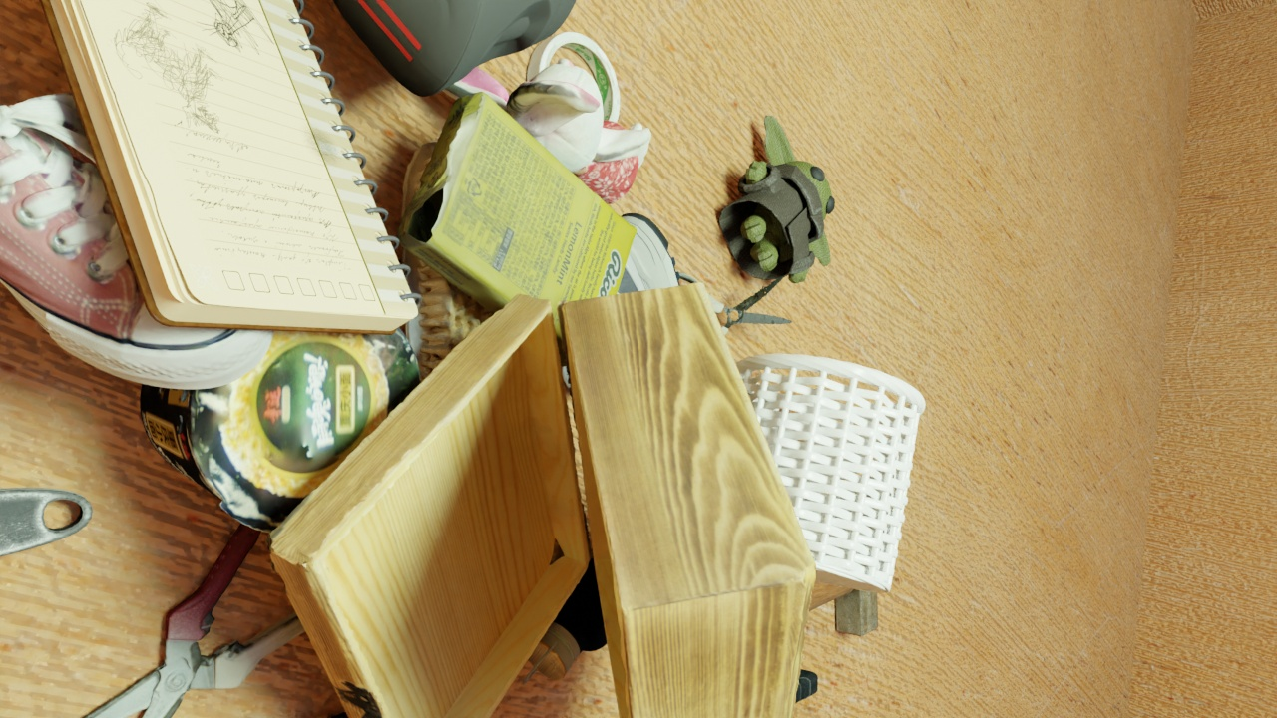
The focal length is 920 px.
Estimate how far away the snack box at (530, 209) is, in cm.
63.8
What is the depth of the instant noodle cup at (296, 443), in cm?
52.6
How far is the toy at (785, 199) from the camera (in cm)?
95.5
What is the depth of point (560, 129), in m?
0.65
